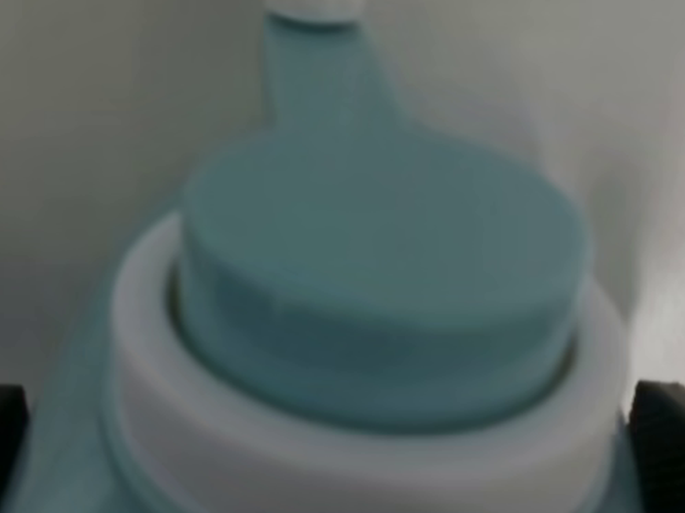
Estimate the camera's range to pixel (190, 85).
About 11.4 centimetres from the camera.

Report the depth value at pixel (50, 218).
Somewhere near 12.4 centimetres.

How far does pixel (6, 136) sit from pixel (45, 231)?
About 1.6 centimetres, straight-line.

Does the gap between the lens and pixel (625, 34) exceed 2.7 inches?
yes

